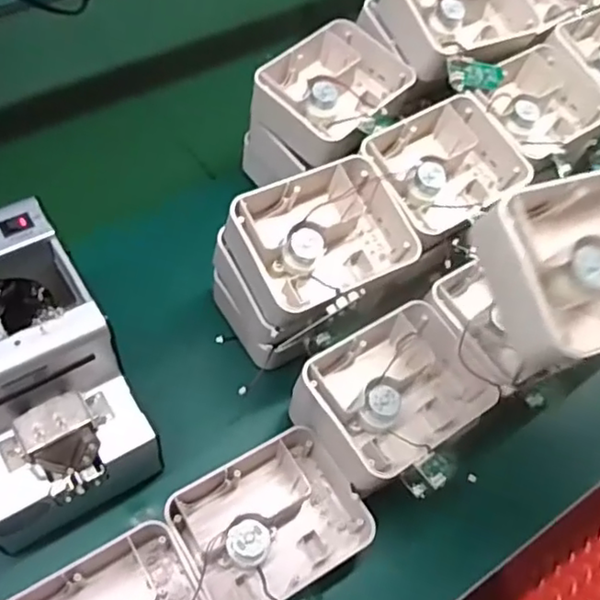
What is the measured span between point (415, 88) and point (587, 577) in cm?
57.7

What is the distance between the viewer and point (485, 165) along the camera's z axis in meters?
0.566

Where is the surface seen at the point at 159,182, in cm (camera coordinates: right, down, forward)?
(-16.4, -13.4, 71.2)

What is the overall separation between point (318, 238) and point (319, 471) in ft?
0.600

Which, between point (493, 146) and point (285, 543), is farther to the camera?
point (493, 146)

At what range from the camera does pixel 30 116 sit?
2.191 ft

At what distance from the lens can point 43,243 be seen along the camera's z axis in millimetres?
414

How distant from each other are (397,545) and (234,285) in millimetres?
238

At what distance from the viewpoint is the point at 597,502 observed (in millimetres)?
754

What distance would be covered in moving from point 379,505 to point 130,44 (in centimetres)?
72.2

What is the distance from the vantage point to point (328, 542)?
0.464 meters

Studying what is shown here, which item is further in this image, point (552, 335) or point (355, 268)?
point (355, 268)

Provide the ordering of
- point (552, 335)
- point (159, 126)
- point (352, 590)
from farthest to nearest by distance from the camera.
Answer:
point (159, 126) → point (352, 590) → point (552, 335)

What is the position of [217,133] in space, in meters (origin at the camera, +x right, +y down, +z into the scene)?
(-0.099, -0.192, 0.726)

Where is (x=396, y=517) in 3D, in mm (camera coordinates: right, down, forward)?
(73, 170, 484)

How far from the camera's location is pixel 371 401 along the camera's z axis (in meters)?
0.447

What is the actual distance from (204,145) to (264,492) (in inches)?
16.48

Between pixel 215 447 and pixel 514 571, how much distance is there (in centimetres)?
41.5

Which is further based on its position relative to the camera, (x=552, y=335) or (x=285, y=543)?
(x=285, y=543)

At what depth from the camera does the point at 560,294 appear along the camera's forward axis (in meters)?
0.365

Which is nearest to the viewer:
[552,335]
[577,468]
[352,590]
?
[552,335]

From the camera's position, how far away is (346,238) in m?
0.510

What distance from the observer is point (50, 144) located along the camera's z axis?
2.215 feet
